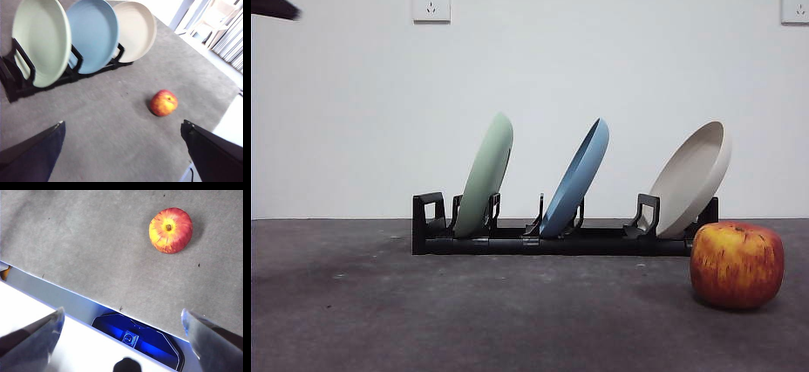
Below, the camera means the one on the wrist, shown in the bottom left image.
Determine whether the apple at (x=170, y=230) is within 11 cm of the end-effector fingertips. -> no
